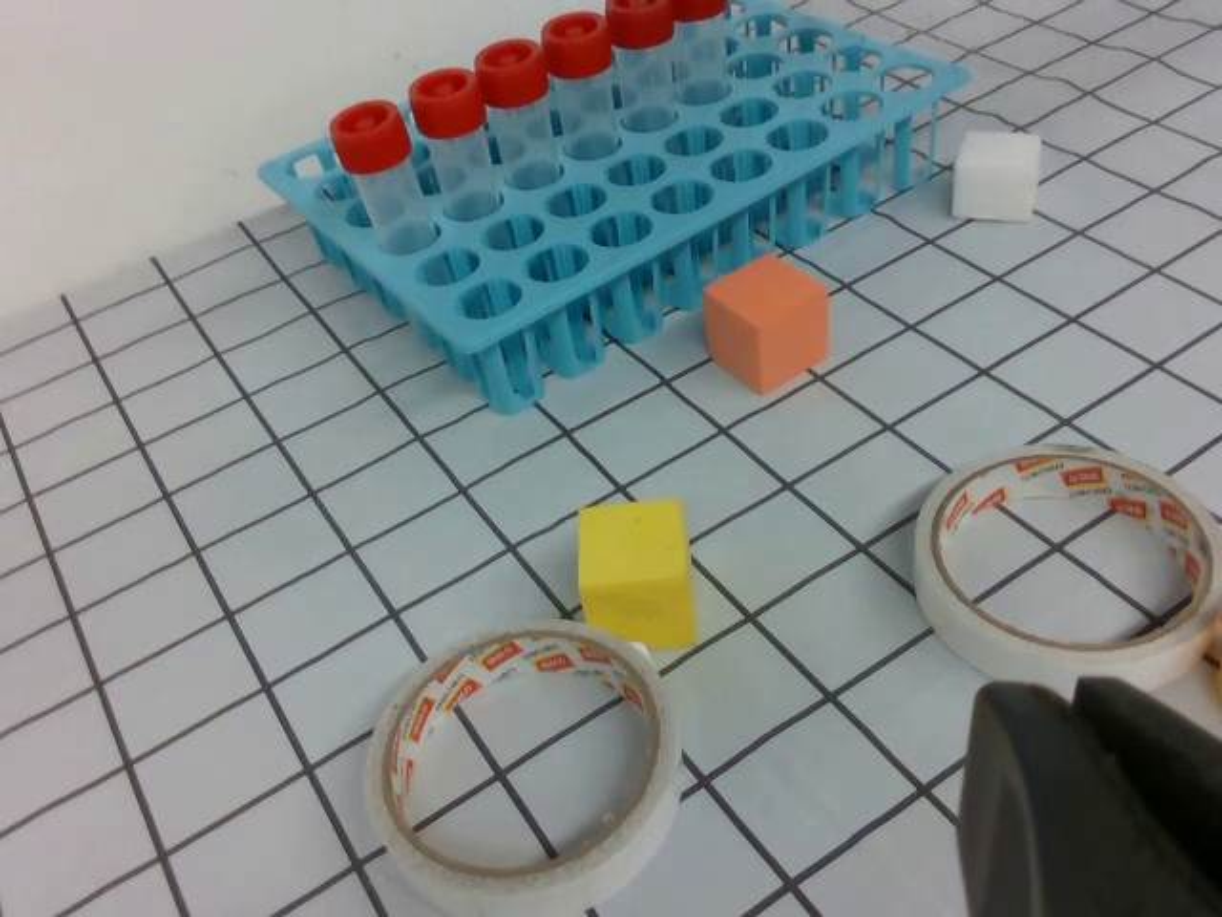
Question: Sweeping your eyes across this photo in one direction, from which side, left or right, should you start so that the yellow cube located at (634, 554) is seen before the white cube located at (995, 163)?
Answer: left

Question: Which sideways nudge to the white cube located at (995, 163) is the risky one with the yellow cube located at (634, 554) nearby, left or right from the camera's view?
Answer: left

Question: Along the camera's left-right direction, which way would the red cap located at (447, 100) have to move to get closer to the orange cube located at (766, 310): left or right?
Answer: right

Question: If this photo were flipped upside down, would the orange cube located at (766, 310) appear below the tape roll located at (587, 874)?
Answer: yes

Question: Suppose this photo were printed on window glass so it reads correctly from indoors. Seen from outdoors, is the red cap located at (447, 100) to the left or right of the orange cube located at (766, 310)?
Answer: right

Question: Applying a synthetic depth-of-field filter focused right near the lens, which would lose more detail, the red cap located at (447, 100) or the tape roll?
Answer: the red cap

